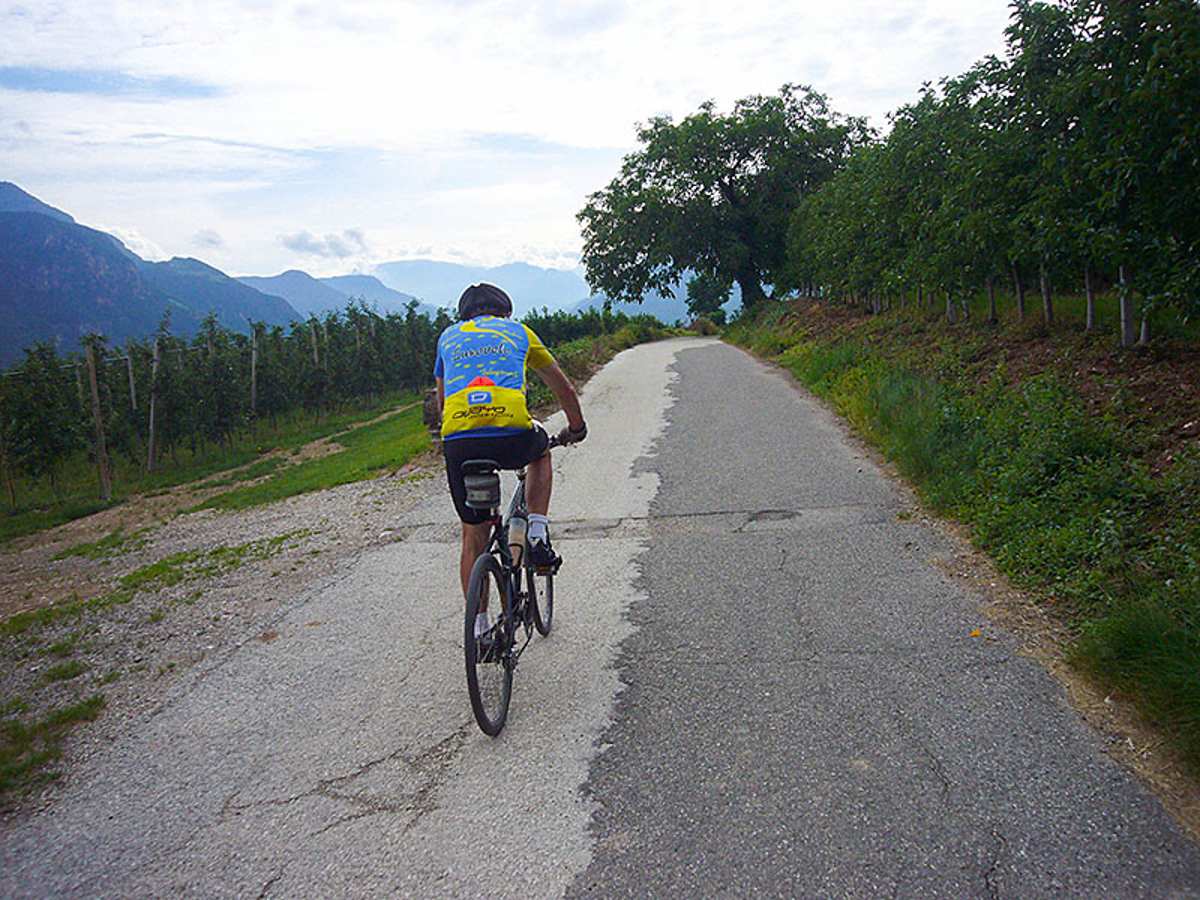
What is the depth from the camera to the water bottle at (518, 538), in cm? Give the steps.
Edge pixels: (518, 517), (516, 562)
Physical size parallel to the image plane ≈ 23.1 cm
Size in the image = √((518 − 516)² + (562 − 517)²) = 45 px
Focal length ≈ 770 px
Distance = focal length × physical size / size in the image = 770 × 23.1 / 45 = 395.3 cm
